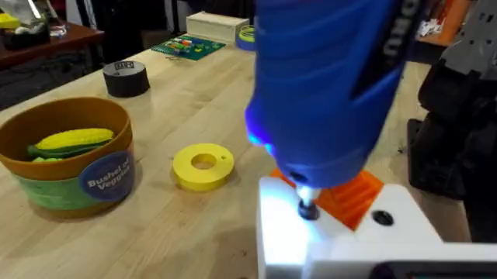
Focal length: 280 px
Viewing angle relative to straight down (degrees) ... 54 deg
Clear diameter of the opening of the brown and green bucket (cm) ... 13.5 cm
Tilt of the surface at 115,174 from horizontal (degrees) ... 84 deg
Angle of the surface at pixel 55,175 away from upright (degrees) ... 4 deg
